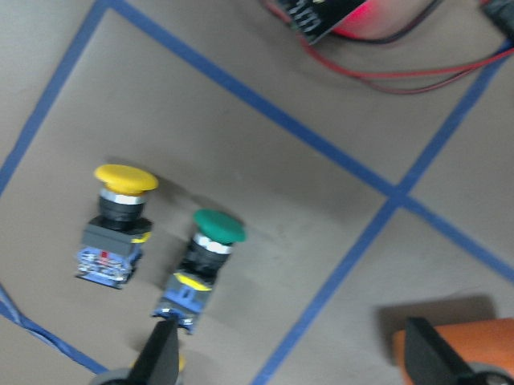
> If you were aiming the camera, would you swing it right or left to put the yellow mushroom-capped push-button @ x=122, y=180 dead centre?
left
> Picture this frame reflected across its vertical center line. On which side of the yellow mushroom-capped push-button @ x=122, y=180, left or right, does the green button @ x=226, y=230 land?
left
